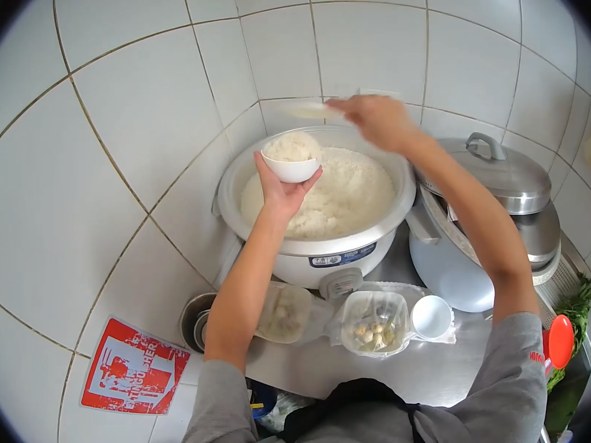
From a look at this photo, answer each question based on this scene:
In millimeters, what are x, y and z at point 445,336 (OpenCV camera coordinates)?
(389, 296, 435)

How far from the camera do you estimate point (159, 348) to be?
395mm

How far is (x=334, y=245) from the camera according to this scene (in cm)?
38.1

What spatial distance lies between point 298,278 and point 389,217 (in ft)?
0.856

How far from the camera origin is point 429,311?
0.459 meters

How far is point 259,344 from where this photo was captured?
1.805 ft

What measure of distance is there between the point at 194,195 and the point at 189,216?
52 mm

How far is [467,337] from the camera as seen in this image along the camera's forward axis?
1.326 ft

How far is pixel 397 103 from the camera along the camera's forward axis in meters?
0.233

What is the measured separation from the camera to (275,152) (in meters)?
0.355

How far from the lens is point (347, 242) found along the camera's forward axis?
377mm

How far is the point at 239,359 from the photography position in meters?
0.253

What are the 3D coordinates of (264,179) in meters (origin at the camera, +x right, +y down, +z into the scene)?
(-0.049, -0.068, 0.357)

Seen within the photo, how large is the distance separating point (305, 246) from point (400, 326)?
30.9 cm

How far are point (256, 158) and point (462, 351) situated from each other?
0.660 metres

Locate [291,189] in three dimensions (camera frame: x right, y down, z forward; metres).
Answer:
(-0.007, -0.057, 0.401)
